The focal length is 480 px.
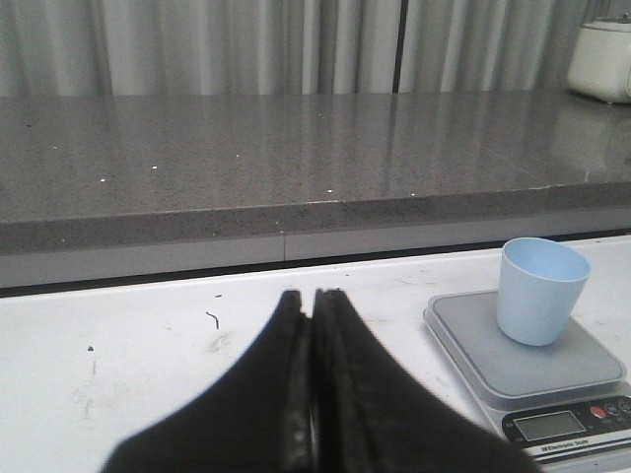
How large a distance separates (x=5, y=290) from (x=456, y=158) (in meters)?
0.65

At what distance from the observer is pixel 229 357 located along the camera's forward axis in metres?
0.49

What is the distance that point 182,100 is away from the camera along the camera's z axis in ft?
3.58

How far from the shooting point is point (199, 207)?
0.59 meters

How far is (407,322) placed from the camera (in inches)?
21.62

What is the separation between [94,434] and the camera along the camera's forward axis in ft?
1.33

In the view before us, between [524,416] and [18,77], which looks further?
[18,77]

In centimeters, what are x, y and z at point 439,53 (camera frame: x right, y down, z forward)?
(31.0, -40.6, 122.4)

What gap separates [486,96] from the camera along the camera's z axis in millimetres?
1216

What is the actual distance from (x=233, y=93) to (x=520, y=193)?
748 mm

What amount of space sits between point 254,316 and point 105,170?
0.32 m

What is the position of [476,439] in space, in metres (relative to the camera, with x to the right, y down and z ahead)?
(0.020, 0.028, 0.061)

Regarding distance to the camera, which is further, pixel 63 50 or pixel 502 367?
pixel 63 50

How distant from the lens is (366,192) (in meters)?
0.64

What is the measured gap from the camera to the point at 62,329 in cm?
52.3

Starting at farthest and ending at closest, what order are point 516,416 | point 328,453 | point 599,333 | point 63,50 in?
point 63,50 > point 599,333 > point 516,416 > point 328,453

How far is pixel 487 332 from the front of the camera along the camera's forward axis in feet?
1.58

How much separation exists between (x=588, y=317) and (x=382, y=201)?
275 millimetres

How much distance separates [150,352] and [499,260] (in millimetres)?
469

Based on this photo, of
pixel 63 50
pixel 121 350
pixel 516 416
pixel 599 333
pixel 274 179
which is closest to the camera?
pixel 516 416

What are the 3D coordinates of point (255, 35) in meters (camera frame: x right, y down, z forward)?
(-0.136, -0.403, 1.094)

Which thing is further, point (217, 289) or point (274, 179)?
point (274, 179)

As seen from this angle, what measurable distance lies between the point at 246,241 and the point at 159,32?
68.7cm
